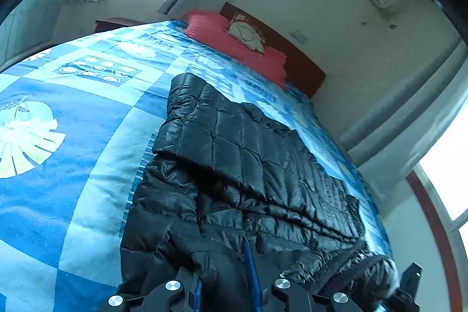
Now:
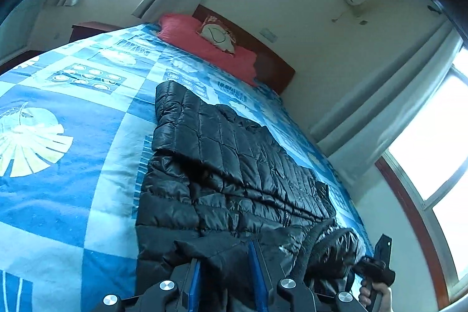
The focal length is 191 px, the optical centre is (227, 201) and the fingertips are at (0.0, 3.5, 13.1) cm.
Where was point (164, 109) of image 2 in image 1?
[175, 103]
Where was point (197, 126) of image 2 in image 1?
[213, 124]
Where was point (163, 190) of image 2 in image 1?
[160, 204]
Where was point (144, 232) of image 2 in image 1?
[127, 257]
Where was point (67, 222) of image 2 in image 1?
[44, 236]
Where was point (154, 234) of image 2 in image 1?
[141, 260]
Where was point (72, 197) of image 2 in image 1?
[52, 206]
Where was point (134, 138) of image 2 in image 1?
[137, 136]
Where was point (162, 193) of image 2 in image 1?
[158, 208]
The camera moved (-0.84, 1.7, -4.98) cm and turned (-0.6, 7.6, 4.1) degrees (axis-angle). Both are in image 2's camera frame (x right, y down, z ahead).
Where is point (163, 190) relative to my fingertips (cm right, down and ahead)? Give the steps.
In image 1: (160, 204)
Lens distortion: small
Corrected for the turn = (160, 204) rotated by (0.6, -7.6, -4.1) degrees = (130, 208)
Shift in x = 130 − 163 = -33 px
Pixels from centre = 130 − 227 = -97 px
Depth = (focal length × move right − pixels from centre × move ahead) / shift = (191 × (-0.84) − (-97) × (-4.98)) / (-33) = (-160.44 − 483.06) / (-33) = -643.5 / (-33) = 19.5 cm
Right of the camera ≈ -6.7 cm
Down from the camera ≈ -1.1 cm
From the fingertips = (right, down, depth) − fingertips = (-6.7, -1.1, 19.5) − (0.0, 3.5, 13.1) = (-6.7, -4.6, 6.4) cm
If I closed now, would that point be between the fingertips? no
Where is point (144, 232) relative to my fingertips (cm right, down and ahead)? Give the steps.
In image 1: (127, 257)
Lens distortion: too large to triangulate
Estimated depth ≈ 15.9 cm
Right of the camera ≈ -7.5 cm
Down from the camera ≈ 2.8 cm
From the fingertips = (right, down, depth) − fingertips = (-7.5, 2.8, 15.9) − (0.0, 3.5, 13.1) = (-7.5, -0.7, 2.8) cm
If I closed now, would that point be between the fingertips? no
